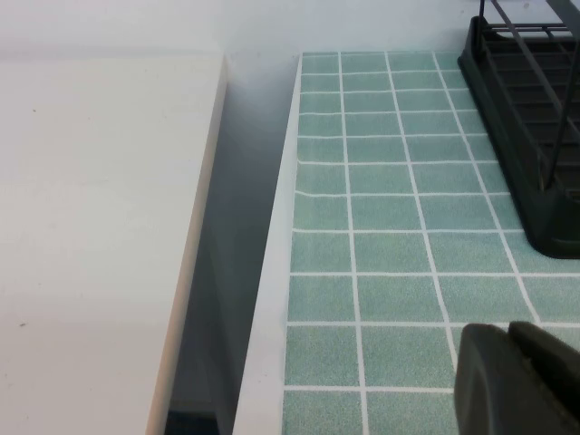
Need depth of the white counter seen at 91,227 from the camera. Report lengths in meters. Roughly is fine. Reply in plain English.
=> Roughly 0.40 meters from the viewpoint.
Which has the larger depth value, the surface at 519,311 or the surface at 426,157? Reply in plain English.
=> I think the surface at 426,157.
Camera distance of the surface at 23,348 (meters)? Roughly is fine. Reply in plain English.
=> About 0.32 meters from the camera.
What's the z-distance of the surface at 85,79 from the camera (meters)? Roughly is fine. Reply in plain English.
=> Looks like 0.59 meters.
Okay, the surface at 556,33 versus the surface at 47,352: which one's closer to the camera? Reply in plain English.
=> That would be the surface at 47,352.
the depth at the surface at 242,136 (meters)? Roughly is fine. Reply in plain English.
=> It's 0.67 meters away.
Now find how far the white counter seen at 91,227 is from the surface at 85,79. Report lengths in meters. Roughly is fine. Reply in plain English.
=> I'd say 0.25 meters.
